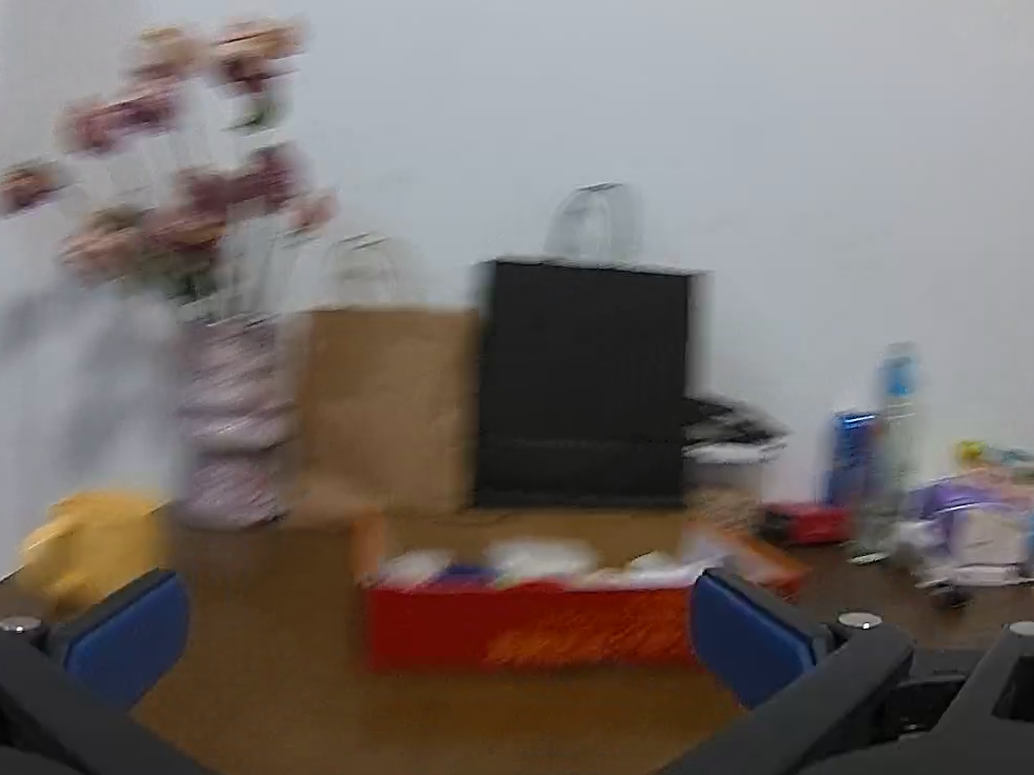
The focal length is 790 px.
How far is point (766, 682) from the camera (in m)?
0.108
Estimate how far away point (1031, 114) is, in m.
0.973
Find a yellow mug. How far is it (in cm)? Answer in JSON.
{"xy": [97, 541], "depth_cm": 59.3}
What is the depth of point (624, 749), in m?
0.424
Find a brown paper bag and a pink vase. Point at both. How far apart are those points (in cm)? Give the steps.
Brown paper bag: pixel (383, 375), depth ≈ 92.9 cm
Pink vase: pixel (237, 408), depth ≈ 86.6 cm
Offset across the image ≈ 16.5 cm
Depth offset = 92.9 − 86.6 = 6.3 cm
Total distance = √(offset across the image² + depth offset²) = √(16.5² + 6.3²) = 17.7 cm
